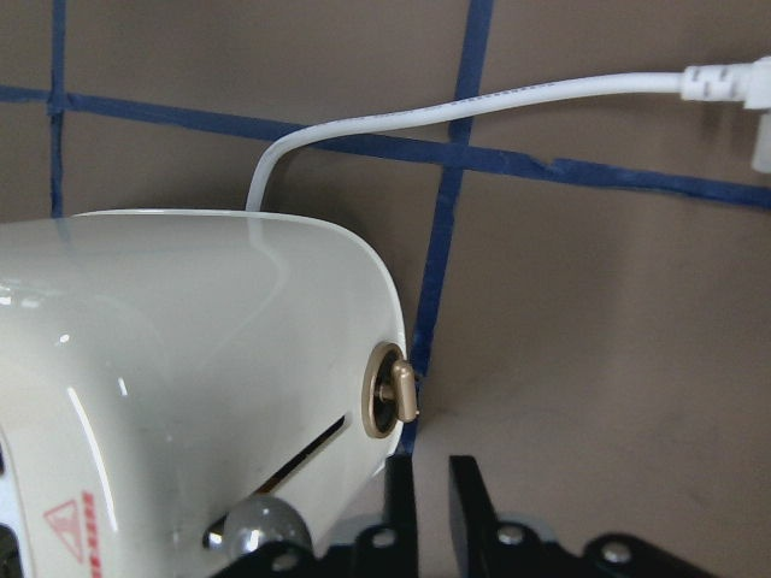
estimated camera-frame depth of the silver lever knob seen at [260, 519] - 5.1 in.
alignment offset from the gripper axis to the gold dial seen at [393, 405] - Left by 0.4 in / up by 0.2 in.
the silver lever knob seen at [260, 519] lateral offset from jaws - Left by 1.7 in.
